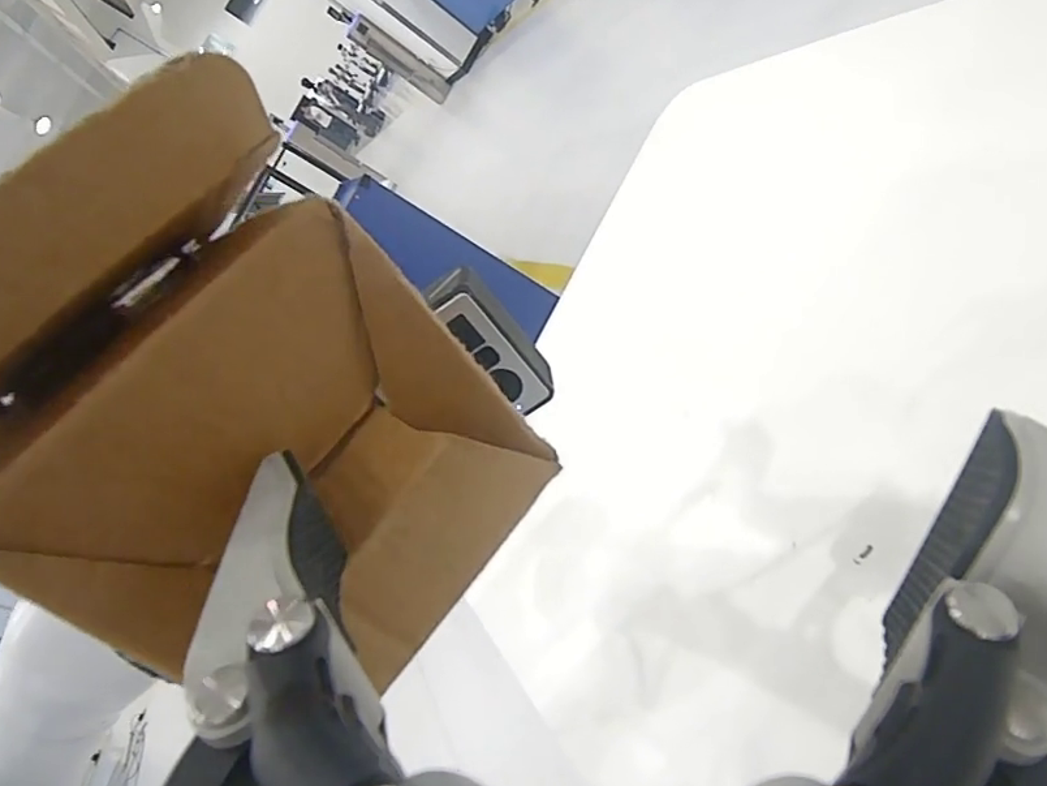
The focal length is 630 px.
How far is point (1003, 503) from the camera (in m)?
0.079
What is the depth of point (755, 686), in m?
0.325
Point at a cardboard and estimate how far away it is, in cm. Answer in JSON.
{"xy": [98, 498], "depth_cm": 9.9}
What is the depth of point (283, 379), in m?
0.118
